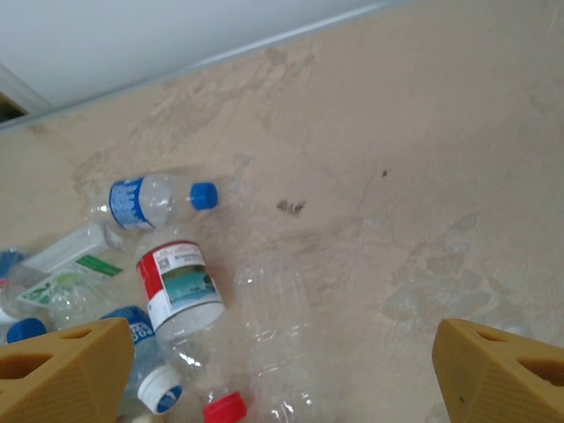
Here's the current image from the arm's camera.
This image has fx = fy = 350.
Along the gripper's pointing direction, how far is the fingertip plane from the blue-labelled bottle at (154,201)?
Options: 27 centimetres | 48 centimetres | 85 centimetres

27 centimetres

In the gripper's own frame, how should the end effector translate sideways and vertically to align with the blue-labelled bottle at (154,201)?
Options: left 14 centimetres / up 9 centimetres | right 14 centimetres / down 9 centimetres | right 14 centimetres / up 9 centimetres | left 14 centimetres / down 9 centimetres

left 14 centimetres / down 9 centimetres

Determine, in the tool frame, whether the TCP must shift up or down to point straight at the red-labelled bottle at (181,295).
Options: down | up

down

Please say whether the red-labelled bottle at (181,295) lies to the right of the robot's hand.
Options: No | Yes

No

